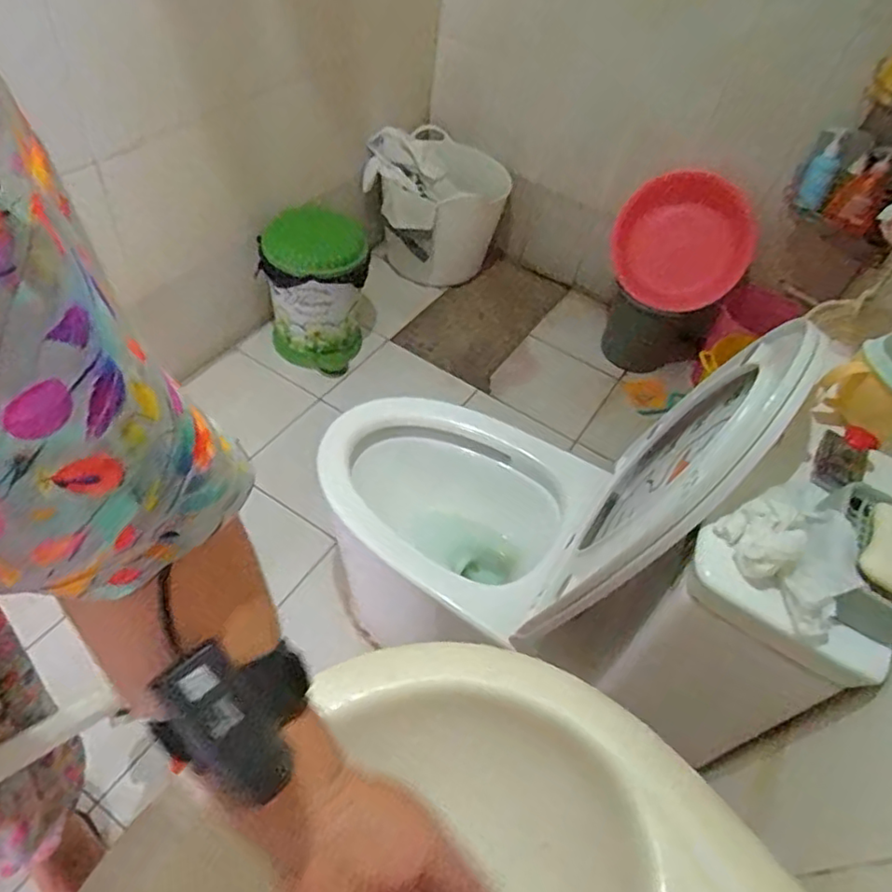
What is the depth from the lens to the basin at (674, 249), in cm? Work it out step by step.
Opposite edges: (610, 239), (757, 239)
Real span across the line of sight ≈ 40.0 cm
Apparent span = 757 − 610 = 147 px
Focal length ≈ 620 px
Depth = focal length × real span ÷ apparent span = 620 × 40.0 ÷ 147 = 168.7 cm
